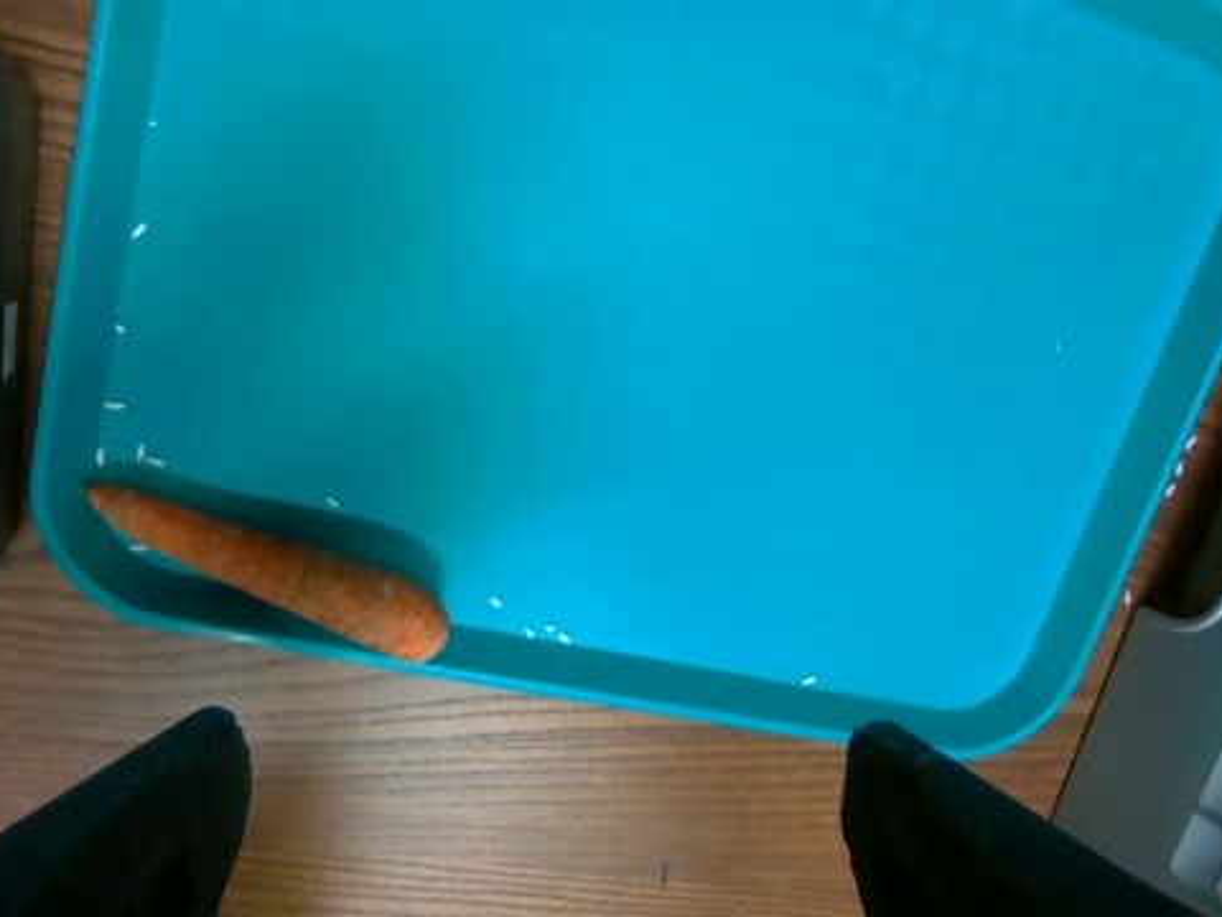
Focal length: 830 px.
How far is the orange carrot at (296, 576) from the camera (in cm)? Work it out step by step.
Real size ~ 12.7 cm
Edges: (86, 492), (446, 636)
Size in the image = sqrt((446 - 86)**2 + (636 - 492)**2) = 388 px
Distance from the camera = focal length * real size / size in the image = 830 * 12.7 / 388 = 27.2 cm
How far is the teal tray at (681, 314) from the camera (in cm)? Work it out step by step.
Real size ~ 41.5 cm
Edges: (62, 261), (1208, 389)
Size in the image = sqrt((1208 - 62)**2 + (389 - 261)**2) = 1153 px
Distance from the camera = focal length * real size / size in the image = 830 * 41.5 / 1153 = 29.9 cm
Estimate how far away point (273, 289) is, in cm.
27.1
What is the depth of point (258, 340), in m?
0.275
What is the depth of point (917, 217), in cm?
30.1
